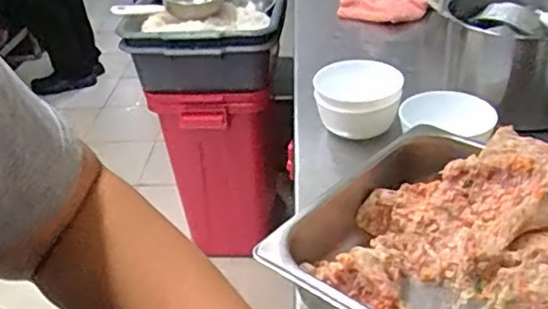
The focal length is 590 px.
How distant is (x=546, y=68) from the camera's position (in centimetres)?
68.8

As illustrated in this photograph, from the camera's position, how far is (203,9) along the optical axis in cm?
150.2

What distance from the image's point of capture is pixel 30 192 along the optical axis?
0.309 m

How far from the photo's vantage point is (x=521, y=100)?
73.9cm

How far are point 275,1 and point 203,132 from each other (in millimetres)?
511

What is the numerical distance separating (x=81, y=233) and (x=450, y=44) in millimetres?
543

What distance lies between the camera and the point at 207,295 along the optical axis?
1.117 feet

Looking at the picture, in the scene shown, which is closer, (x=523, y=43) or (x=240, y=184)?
(x=523, y=43)

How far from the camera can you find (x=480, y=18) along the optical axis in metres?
0.765

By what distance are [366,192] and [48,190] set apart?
33.7 centimetres

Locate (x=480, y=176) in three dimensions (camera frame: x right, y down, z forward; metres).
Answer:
(0.192, 0.021, 0.543)

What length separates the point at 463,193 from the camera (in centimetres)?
54.8

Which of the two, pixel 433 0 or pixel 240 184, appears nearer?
pixel 433 0

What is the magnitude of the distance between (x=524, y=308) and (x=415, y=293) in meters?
0.089

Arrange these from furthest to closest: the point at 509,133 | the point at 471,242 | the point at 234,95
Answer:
the point at 234,95
the point at 509,133
the point at 471,242

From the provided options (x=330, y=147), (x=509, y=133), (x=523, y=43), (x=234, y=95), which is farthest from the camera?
(x=330, y=147)

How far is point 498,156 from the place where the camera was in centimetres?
53.7

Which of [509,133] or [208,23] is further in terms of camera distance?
[208,23]

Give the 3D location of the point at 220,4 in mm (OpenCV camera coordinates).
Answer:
(-140, -391, 1569)

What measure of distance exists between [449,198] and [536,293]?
12.0cm

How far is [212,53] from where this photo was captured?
142.7cm

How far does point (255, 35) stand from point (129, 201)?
1096 mm

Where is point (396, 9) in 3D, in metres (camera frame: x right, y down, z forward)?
(0.218, -0.259, 1.056)
